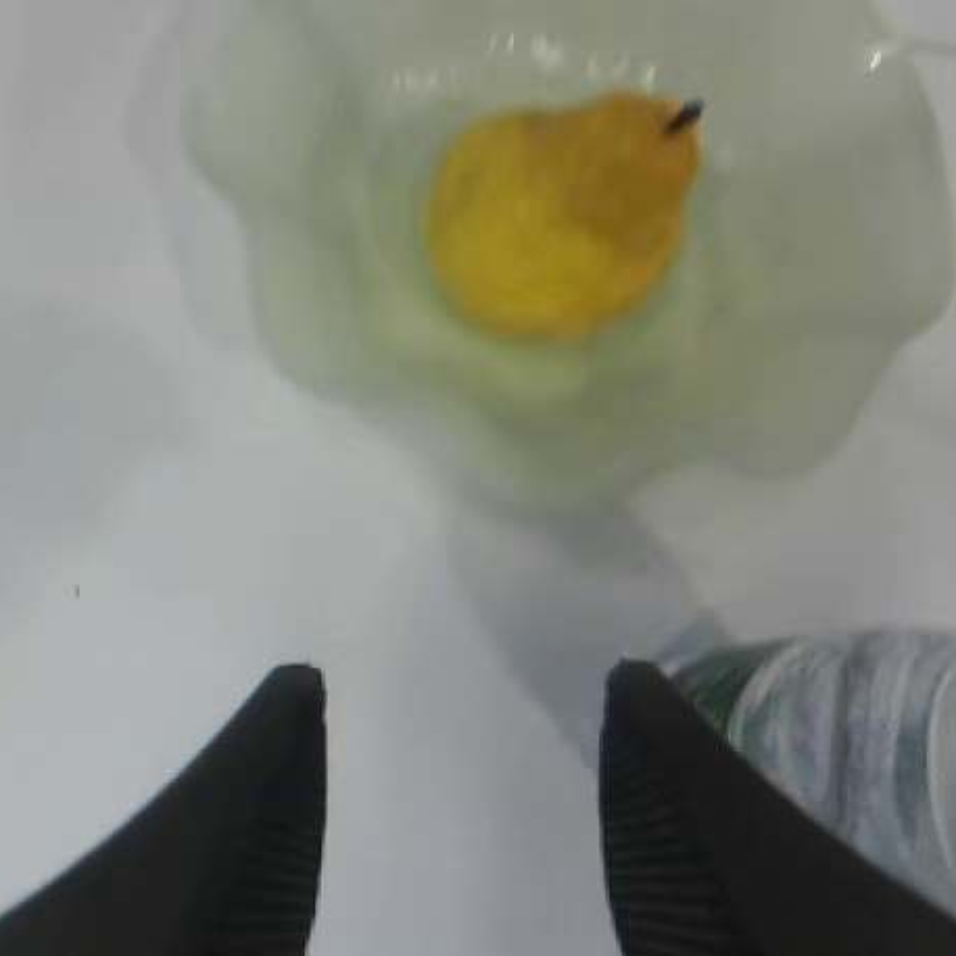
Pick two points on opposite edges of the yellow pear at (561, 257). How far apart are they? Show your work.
True size ≈ 6.2 cm
Edge pixels: (561, 109), (561, 339)
Size in the image = 339 - 109 = 230 px
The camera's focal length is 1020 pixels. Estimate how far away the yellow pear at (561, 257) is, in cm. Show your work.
Depth = focal length * true size / size in the image = 1020 * 6.2 / 230 = 27.5 cm
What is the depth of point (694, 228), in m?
0.349
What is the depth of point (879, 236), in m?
0.366
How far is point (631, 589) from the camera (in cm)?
31.1
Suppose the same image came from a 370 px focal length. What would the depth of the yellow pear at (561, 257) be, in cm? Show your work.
Depth = focal length * true size / size in the image = 370 * 6.2 / 230 = 10.0 cm
